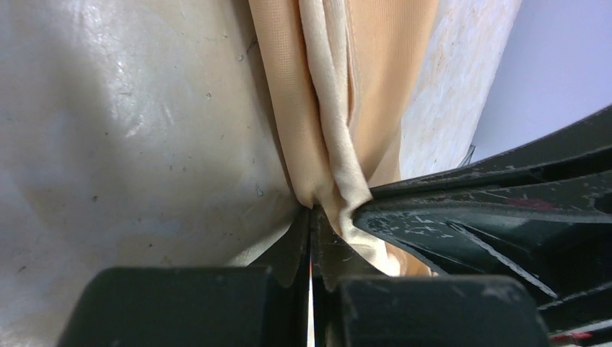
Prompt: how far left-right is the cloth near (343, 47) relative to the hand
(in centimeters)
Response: 1.1cm to the right

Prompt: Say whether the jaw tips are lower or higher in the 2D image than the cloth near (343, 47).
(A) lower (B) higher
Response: (A)

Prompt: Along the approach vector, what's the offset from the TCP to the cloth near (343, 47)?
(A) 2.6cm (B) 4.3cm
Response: (A)

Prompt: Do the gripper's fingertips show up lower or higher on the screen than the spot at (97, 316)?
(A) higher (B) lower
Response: (A)

